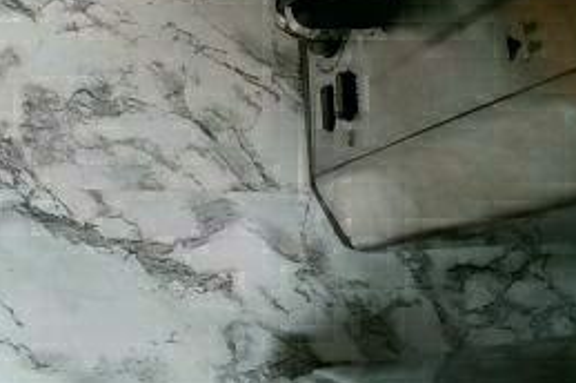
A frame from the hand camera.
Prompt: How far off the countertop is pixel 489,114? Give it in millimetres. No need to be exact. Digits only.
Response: 131

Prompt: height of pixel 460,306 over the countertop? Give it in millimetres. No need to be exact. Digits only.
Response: 0

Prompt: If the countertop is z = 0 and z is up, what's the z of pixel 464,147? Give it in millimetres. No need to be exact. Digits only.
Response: 117

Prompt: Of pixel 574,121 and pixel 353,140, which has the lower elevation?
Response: pixel 353,140

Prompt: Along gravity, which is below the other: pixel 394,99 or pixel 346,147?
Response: pixel 346,147

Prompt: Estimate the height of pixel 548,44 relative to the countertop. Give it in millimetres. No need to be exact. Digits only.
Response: 151

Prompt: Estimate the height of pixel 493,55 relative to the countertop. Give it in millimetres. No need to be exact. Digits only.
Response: 137

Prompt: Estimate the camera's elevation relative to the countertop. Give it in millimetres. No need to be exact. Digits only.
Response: 265

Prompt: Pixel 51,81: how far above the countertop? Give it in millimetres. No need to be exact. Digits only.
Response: 0

